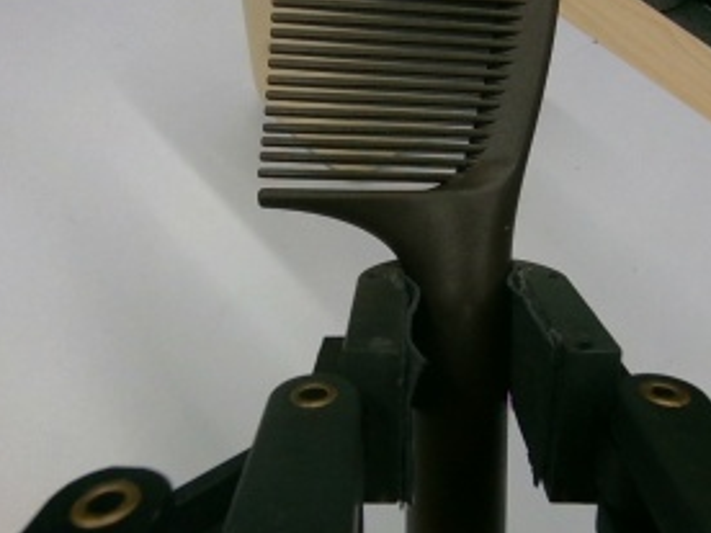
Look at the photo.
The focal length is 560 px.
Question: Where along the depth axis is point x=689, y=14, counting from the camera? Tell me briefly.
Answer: Maybe 1.403 m.

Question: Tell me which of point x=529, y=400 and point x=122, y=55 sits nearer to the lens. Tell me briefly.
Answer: Looks like point x=529, y=400.

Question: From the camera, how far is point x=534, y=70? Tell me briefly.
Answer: Depth: 0.093 m.

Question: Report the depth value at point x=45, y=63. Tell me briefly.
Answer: Maybe 0.297 m.

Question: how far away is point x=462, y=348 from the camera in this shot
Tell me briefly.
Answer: About 0.092 m.

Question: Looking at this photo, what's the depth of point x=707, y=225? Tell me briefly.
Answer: It's 0.265 m away.

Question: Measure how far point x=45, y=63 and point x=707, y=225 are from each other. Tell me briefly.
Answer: Roughly 0.343 m in a straight line.

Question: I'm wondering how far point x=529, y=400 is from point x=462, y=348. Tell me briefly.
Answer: About 0.015 m, straight-line.

